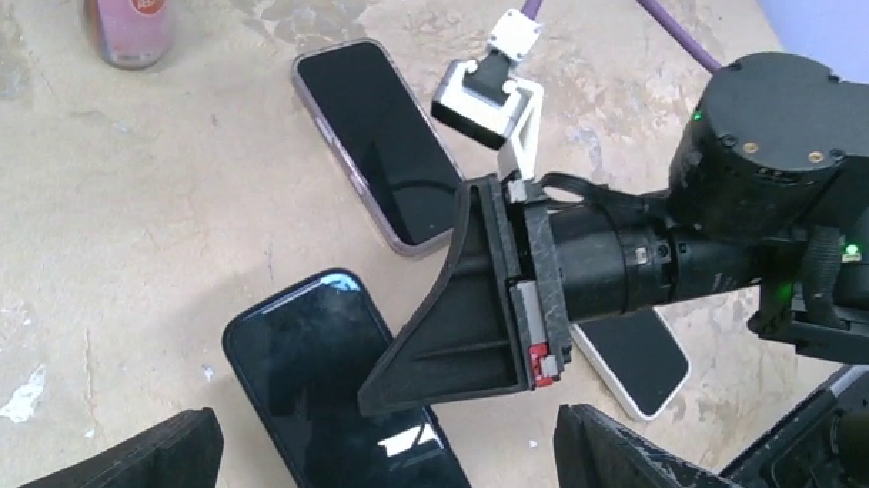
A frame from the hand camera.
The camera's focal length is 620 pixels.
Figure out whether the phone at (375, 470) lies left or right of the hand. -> left
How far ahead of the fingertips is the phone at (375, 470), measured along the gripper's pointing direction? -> 7cm
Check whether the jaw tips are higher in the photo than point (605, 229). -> no
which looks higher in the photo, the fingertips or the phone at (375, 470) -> the fingertips
